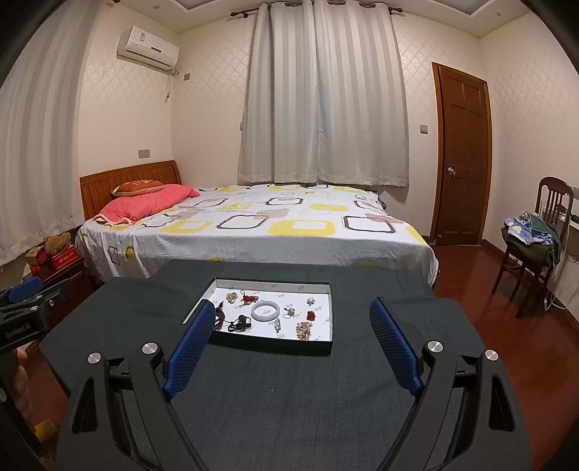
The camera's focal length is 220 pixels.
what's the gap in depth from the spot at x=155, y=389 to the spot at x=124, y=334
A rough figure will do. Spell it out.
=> thirty-five centimetres
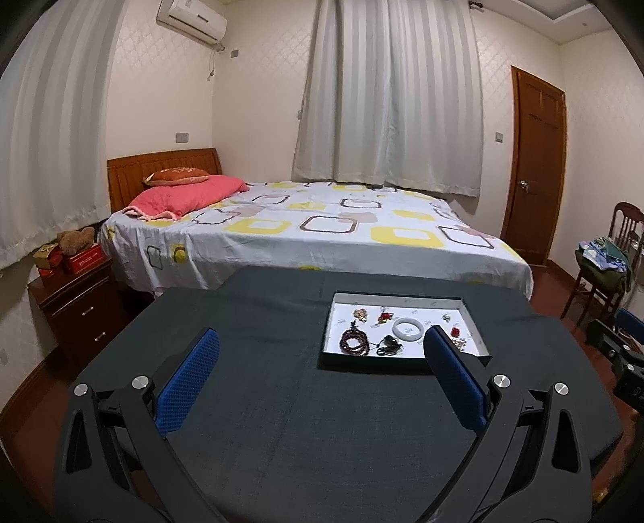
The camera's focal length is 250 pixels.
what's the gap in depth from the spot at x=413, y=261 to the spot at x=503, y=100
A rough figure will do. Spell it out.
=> seventy-two centimetres
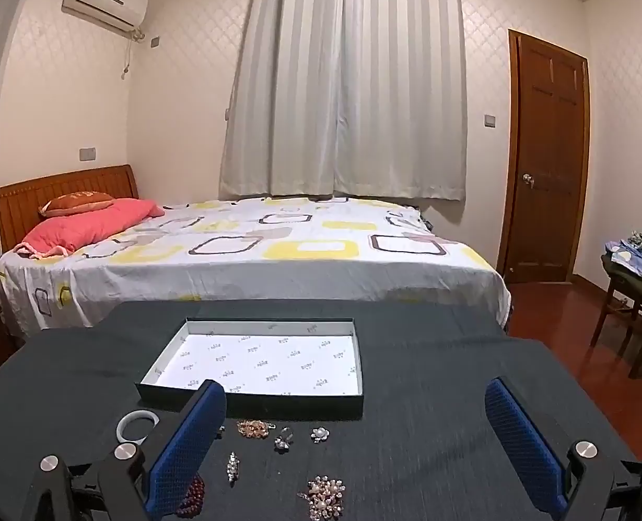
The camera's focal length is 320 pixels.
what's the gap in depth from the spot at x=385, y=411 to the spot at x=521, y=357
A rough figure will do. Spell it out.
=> eight centimetres
